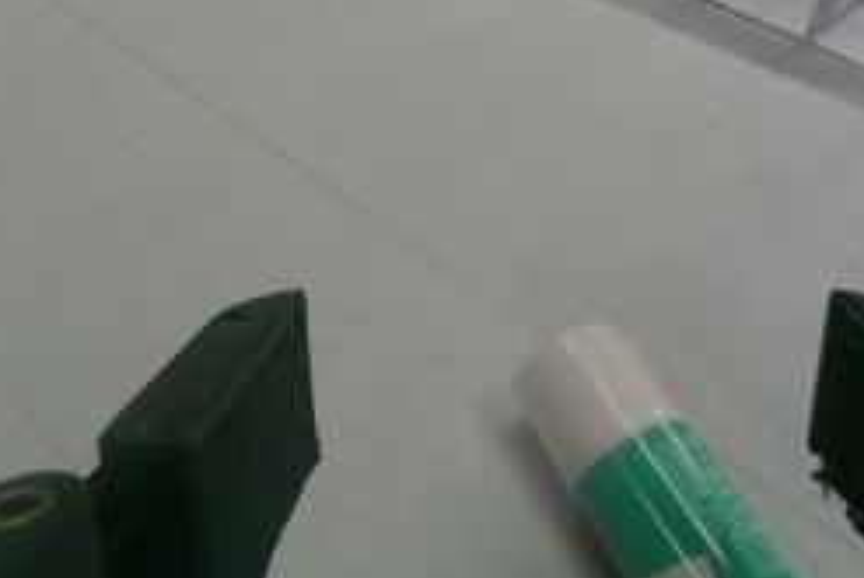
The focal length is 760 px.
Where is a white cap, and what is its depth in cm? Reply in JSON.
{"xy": [596, 397], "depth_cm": 14.1}
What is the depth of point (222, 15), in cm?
27.2
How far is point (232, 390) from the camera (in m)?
0.074
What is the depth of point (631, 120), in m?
0.235
